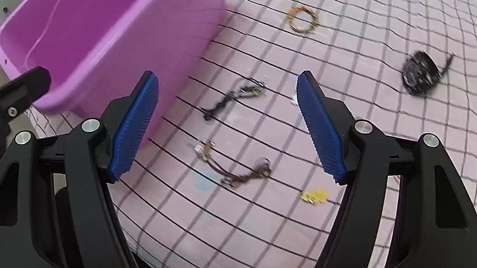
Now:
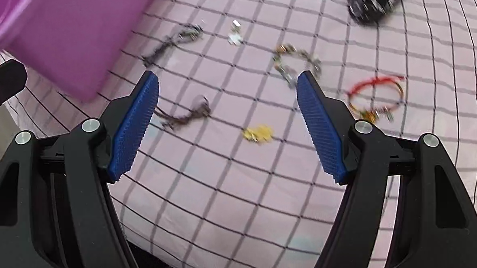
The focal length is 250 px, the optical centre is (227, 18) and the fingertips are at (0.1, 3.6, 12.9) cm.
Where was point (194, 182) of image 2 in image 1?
[248, 236]
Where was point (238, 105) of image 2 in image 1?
[298, 168]
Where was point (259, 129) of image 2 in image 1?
[316, 192]
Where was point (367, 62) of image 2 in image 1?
[414, 131]
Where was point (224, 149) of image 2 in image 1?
[282, 208]
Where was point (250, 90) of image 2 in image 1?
[310, 155]
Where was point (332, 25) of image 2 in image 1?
[387, 93]
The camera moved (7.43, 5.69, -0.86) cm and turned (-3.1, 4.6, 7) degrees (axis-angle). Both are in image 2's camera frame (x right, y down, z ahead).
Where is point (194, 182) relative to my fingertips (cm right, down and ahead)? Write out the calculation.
In image 1: (248, 236)
Lens distortion: too large to triangulate
Estimated depth ~ 22.9 cm
Right of the camera ~ -3.7 cm
Down from the camera ~ 18.1 cm
Offset = (right, down, depth) - fingertips = (-3.7, 18.1, 22.9) - (0.1, 3.6, 12.9) = (-3.8, 14.5, 10.0) cm
If I closed now, would that point be between the fingertips? no
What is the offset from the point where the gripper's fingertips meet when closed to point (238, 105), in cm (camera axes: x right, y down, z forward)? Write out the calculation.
In image 1: (298, 168)
Lens distortion: too large to triangulate
Estimated depth ~ 28.5 cm
Right of the camera ~ 1.2 cm
Down from the camera ~ 10.4 cm
Offset = (right, down, depth) - fingertips = (1.2, 10.4, 28.5) - (0.1, 3.6, 12.9) = (1.1, 6.8, 15.6) cm
If I closed now, would that point be between the fingertips? no
